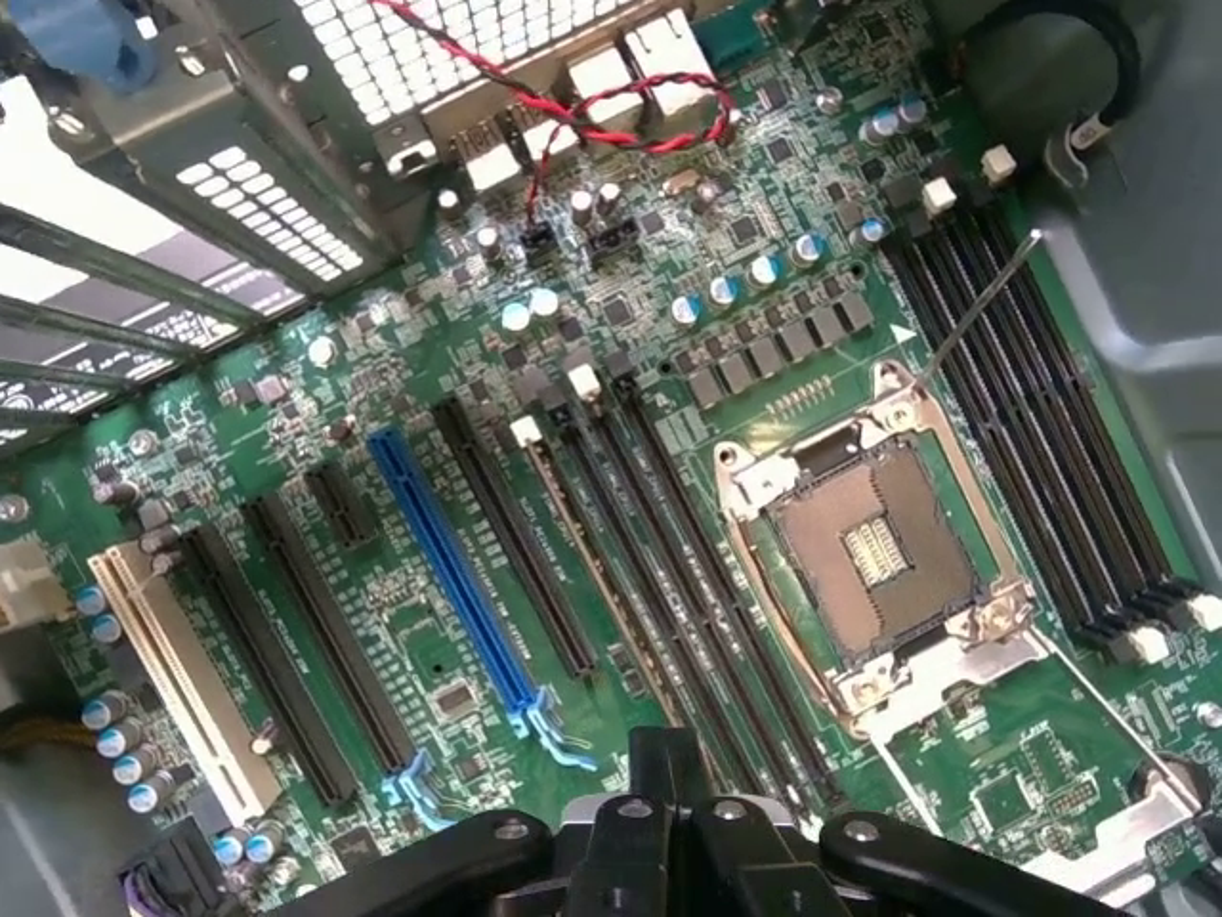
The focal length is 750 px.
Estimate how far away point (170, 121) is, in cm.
11.5
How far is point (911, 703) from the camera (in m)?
0.225
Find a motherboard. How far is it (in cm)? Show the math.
Pixel: (617, 467)
Edge pixels: (157, 818), (1100, 373)
Size in pixels = sqrt((1100 - 157)**2 + (818 - 373)**2) = 1043 px
Real size ~ 32.3 cm
Distance = focal length * real size / size in pixels = 750 * 32.3 / 1043 = 23.2 cm
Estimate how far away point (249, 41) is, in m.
0.133
